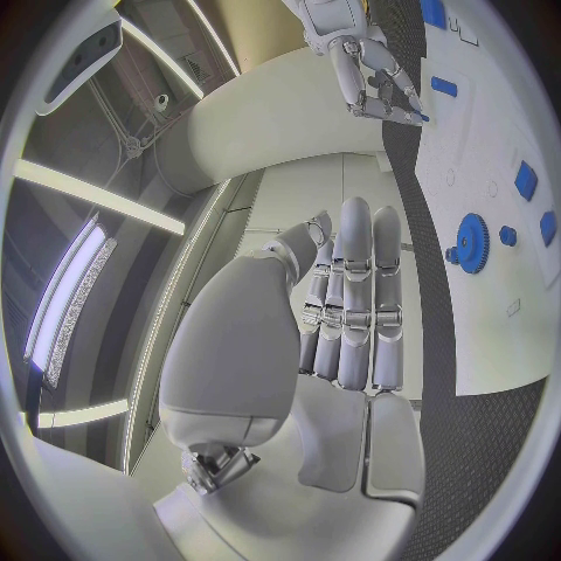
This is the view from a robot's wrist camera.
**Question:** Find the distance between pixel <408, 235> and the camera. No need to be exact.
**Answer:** 101 cm

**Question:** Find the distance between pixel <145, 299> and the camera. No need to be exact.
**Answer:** 109 cm

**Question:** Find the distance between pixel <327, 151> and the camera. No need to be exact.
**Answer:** 116 cm

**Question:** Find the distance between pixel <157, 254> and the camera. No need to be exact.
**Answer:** 126 cm

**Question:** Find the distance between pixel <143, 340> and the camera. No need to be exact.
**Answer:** 95 cm

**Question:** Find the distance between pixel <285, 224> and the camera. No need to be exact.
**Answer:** 130 cm

